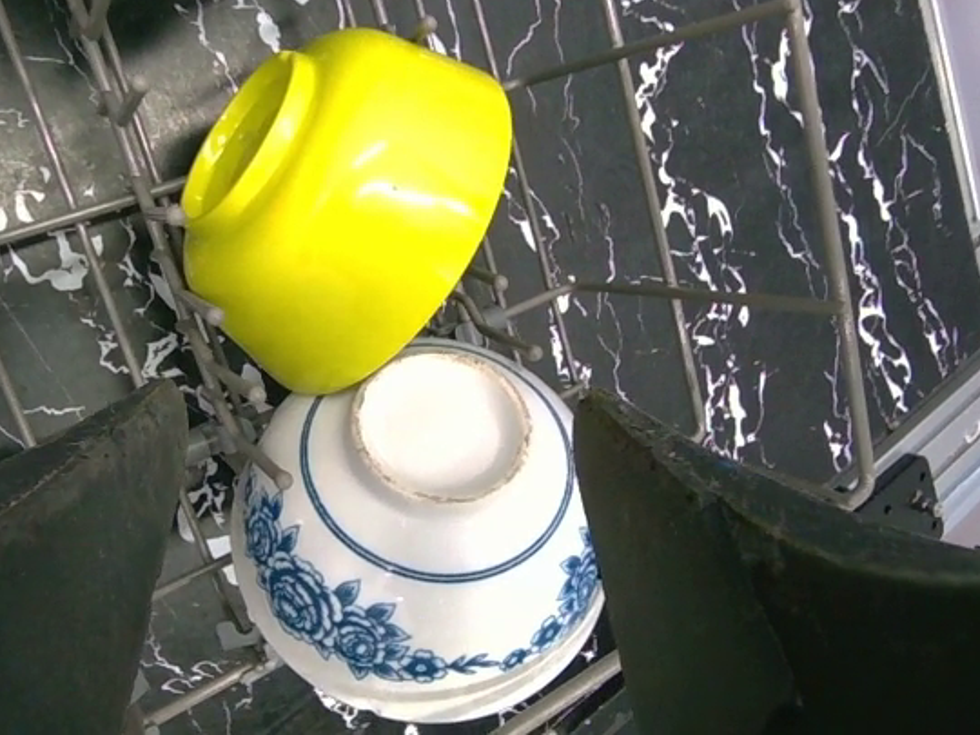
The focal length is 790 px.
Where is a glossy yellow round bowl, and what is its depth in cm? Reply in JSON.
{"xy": [352, 162], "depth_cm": 19.2}
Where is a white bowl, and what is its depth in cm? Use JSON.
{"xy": [416, 561], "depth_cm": 19.4}
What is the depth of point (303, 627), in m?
0.206
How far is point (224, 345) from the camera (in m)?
0.314
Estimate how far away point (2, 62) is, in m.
0.275
